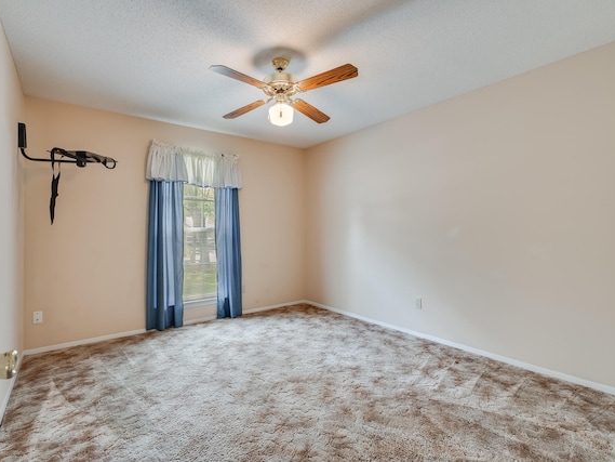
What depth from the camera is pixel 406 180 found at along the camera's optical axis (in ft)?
12.6

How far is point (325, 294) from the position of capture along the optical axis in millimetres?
4997

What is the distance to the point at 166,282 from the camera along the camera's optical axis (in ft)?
12.8

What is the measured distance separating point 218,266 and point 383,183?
2471 millimetres

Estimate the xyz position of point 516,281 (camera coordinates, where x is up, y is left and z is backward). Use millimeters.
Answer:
(-459, -1882, -2935)

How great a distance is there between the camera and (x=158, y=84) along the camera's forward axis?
2.98 meters

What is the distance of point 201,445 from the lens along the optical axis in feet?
6.02

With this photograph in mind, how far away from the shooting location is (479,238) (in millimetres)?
3180

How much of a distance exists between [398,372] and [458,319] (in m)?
1.00

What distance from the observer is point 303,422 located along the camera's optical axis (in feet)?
6.74

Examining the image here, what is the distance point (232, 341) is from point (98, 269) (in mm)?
1716

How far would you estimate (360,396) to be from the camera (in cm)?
238

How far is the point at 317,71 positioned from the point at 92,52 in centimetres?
180

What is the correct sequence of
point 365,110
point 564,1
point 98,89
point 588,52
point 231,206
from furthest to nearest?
point 231,206 > point 365,110 > point 98,89 > point 588,52 > point 564,1

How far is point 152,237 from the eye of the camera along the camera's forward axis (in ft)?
12.5

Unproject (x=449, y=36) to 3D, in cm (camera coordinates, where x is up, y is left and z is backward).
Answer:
(140, -102, -232)

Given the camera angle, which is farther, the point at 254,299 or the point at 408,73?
the point at 254,299

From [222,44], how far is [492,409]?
324 cm

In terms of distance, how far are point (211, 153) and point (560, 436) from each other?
172 inches

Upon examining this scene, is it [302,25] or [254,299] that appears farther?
[254,299]

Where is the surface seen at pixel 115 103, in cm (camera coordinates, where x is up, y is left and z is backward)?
(137, 207, -337)

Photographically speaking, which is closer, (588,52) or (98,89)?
(588,52)

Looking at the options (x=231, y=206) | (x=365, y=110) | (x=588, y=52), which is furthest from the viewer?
(x=231, y=206)
